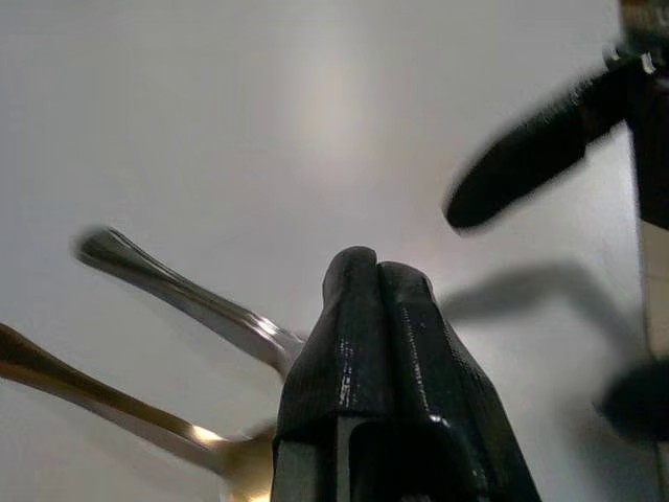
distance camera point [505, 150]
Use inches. 5.4 inches
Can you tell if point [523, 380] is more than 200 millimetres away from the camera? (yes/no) no
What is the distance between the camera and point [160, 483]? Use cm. 14.1 centimetres
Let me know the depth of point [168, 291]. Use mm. 194 millimetres
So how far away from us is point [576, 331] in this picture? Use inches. 6.5 inches
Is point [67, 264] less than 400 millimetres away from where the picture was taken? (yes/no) yes
